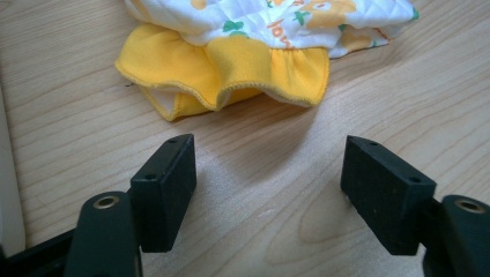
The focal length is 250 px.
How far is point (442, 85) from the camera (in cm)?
13.5
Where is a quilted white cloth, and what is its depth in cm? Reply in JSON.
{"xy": [346, 25], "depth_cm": 12.7}
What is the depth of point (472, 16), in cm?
16.4
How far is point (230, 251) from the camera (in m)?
0.094
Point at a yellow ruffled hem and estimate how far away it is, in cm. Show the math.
Position in the image: (194, 79)
Endpoints: (117, 67), (324, 93)
Apparent size = √((324 − 117)² + (93 − 67)²) = 209 px
Physical size ≈ 9.9 cm
Depth = focal length × physical size / apparent size = 250 × 9.9 / 209 = 11.8 cm
